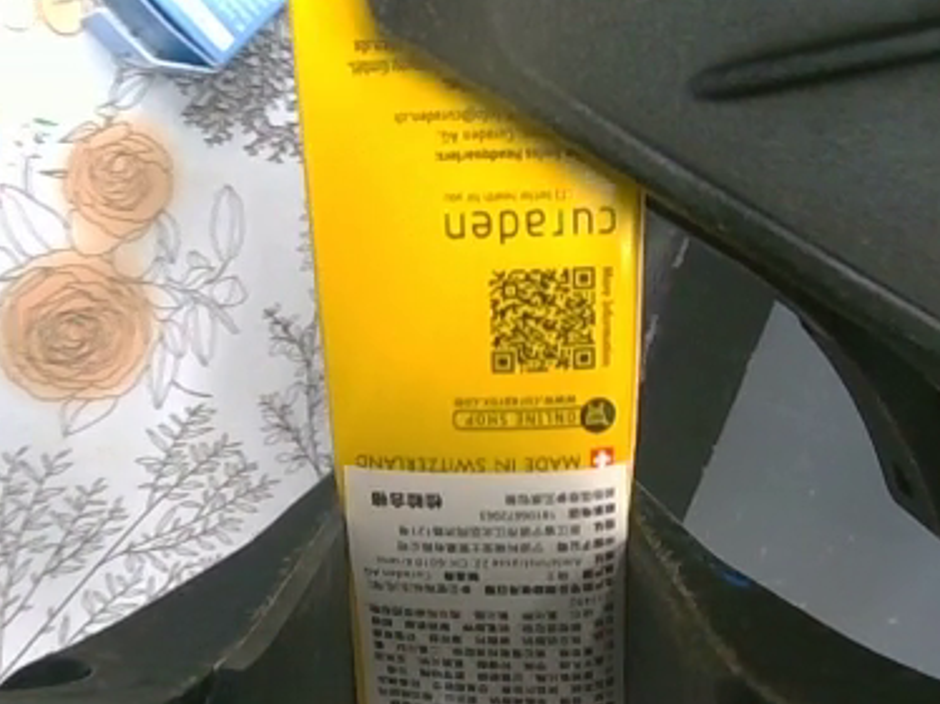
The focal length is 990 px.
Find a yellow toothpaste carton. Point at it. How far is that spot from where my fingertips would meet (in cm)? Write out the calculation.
Where the fingertips would meet: pixel (486, 493), depth ≈ 14.9 cm
Yellow toothpaste carton: pixel (473, 245), depth ≈ 10.8 cm
Forward = object depth − fingertip depth = 10.8 − 14.9 = -4.1 cm
Right of the fingertips ≈ -0.1 cm
Down from the fingertips ≈ -3.2 cm
Distance = √(forward² + right² + down²) = √((-4.1)² + (-0.1)² + (-3.2)²) = 5.2 cm
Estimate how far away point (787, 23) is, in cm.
9.4
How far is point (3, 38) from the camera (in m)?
0.230
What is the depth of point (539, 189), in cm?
10.6
